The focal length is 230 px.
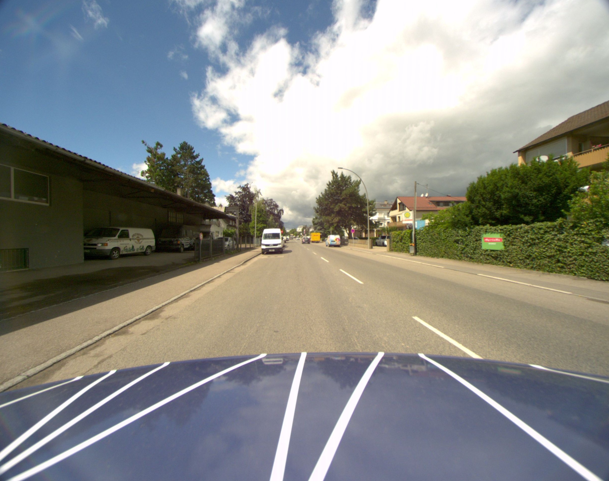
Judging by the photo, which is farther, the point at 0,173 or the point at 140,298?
the point at 0,173

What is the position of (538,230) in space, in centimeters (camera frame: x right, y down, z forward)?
(898, -36, 879)

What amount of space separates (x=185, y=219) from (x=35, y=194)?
1634cm

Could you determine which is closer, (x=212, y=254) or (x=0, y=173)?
(x=0, y=173)

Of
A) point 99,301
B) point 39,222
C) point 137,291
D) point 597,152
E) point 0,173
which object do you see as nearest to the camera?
point 99,301

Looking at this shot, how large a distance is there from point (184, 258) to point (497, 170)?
60.0 ft

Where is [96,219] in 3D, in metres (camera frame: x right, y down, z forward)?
(-12.75, -1.29, 13.93)

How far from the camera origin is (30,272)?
9079 millimetres

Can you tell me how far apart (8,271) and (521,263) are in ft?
65.7

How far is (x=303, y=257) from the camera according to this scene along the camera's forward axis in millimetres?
18623

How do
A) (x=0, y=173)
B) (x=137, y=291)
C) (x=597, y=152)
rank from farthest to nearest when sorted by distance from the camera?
(x=597, y=152) → (x=0, y=173) → (x=137, y=291)

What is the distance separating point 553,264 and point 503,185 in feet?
12.1

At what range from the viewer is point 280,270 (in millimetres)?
11678

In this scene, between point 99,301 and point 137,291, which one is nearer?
point 99,301

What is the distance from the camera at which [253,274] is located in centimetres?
1083

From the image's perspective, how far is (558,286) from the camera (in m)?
7.16

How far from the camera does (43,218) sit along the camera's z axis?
9.55m

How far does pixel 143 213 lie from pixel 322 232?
191ft

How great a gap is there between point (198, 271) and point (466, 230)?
14320mm

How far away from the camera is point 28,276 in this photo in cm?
837

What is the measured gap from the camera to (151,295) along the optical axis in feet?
21.9

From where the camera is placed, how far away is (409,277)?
29.8 ft

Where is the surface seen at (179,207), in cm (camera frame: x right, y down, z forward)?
(-1148, -299, 2086)
